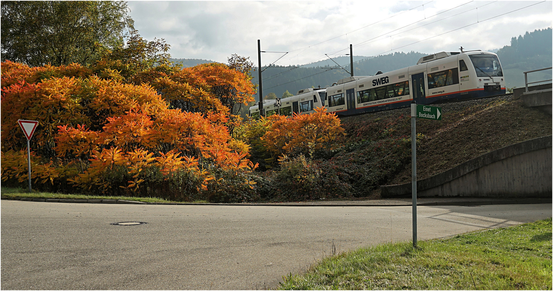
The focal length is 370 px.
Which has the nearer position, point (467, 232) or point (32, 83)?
point (467, 232)

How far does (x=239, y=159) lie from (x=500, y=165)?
11.5 m

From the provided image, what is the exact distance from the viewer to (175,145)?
17359 millimetres

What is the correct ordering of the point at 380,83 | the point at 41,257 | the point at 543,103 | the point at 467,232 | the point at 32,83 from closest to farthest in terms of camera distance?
the point at 41,257 → the point at 467,232 → the point at 543,103 → the point at 32,83 → the point at 380,83

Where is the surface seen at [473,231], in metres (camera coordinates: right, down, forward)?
(4.43, 1.94, 8.22)

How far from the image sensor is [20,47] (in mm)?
29172

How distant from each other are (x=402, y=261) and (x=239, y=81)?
2358 centimetres

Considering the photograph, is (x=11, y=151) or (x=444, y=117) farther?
(x=444, y=117)

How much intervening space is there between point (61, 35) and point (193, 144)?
2008 cm

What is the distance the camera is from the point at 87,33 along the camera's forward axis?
1204 inches

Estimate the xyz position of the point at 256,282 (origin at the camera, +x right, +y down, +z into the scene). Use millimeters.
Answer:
(-272, 1834, 4891)

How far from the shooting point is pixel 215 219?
10.0m

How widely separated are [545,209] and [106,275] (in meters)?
12.9

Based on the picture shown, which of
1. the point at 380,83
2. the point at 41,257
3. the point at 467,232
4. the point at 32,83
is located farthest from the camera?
the point at 380,83

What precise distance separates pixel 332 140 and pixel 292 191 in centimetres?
722

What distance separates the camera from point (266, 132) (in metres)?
25.9

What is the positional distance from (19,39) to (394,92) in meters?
29.4

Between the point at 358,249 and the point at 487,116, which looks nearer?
the point at 358,249

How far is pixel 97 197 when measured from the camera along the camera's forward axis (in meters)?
14.2

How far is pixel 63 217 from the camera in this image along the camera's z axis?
31.0ft

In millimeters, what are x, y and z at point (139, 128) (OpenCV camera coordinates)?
(-5967, -760, 15977)

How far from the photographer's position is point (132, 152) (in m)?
15.9

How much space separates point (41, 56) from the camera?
99.7 ft
